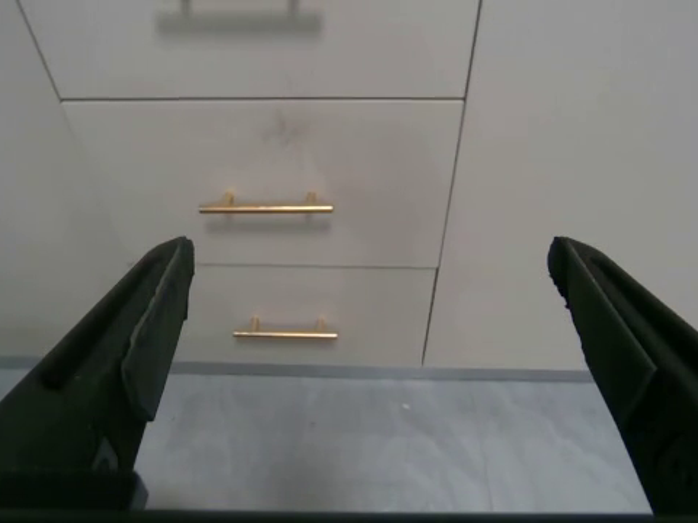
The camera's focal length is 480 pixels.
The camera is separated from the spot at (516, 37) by 44.1cm.
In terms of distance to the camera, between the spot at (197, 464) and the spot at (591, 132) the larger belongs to the spot at (197, 464).
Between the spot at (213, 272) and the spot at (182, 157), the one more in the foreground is the spot at (182, 157).
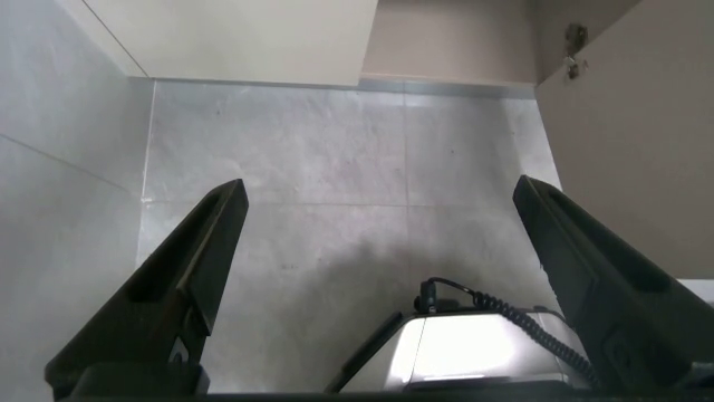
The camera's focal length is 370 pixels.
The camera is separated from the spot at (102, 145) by 61.0cm.
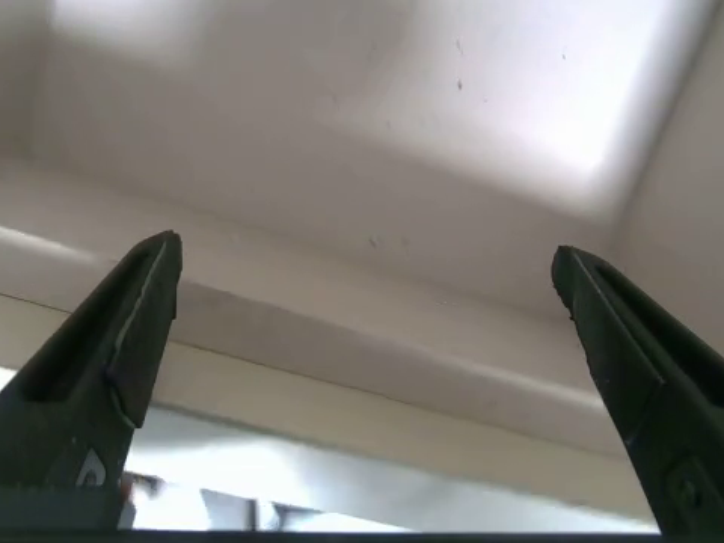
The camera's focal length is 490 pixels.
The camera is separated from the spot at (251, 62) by 25.1cm.
